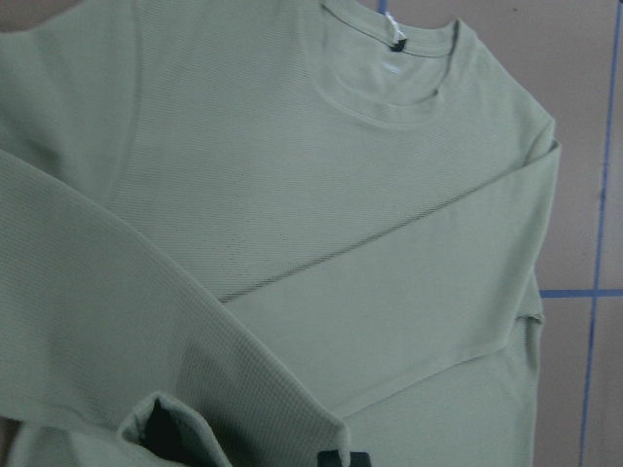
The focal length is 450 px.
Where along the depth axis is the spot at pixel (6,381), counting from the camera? It's 25.6 cm away.
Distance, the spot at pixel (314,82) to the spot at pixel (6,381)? 30.1 cm
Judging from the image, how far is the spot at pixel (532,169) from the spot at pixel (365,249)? Estimated: 25.5 cm.
